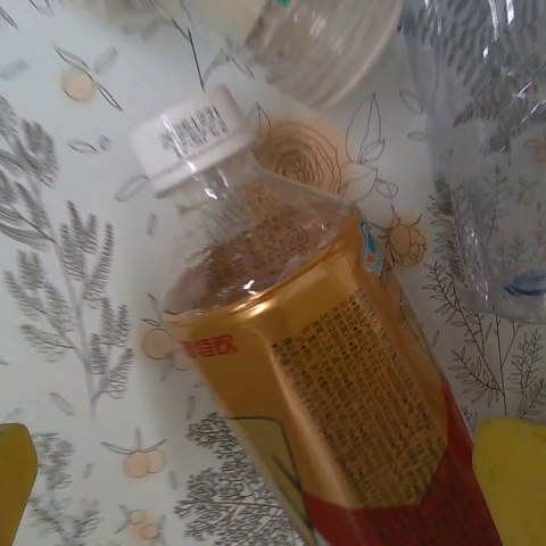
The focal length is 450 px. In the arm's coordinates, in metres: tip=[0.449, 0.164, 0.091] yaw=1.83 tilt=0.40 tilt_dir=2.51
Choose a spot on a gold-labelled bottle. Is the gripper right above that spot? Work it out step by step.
Gold-labelled bottle: pixel (337, 375)
Where the gripper would land: (227, 397)
Gap right in the picture ≈ 0.025 m
Gap up in the picture ≈ 0.007 m
Picture right, in the arm's axes = (cos(yaw), sin(yaw)) = (cos(1.83), sin(1.83)) = (-0.256, 0.967)
Picture up, in the arm's axes = (-sin(yaw), cos(yaw)) = (-0.967, -0.256)
Move = gap right · picture right + gap up · picture up = 0.025 · (-0.256, 0.967) + 0.007 · (-0.967, -0.256) = (-0.013, 0.022) m
Goal = tip + move = (0.449, 0.164) + (-0.013, 0.022) = (0.436, 0.186) m
Length of the move = √((-0.013)² + 0.022²) = 0.026 m
Lined up (within 0.02 m)? 0.026 ≥ 0.02, so no
